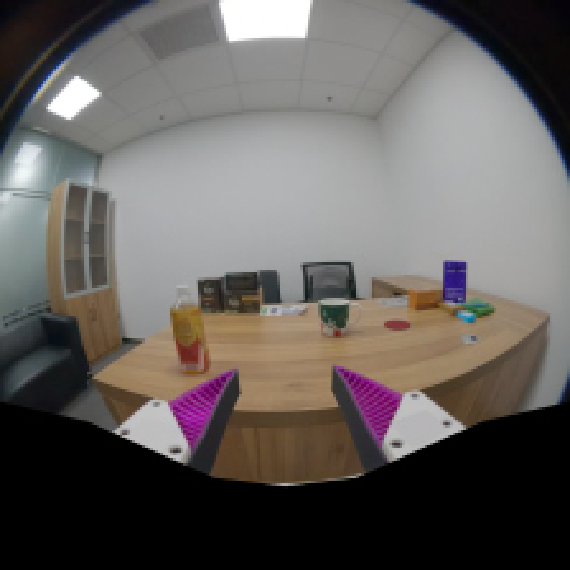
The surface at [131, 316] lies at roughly 2082 mm from the camera.
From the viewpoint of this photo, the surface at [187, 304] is 415 mm away.
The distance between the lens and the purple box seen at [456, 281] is 742 mm.
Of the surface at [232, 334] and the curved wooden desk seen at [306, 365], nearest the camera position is the curved wooden desk seen at [306, 365].
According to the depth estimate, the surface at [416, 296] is 759 mm from the camera.
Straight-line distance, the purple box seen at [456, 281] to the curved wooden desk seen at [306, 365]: 770 mm.
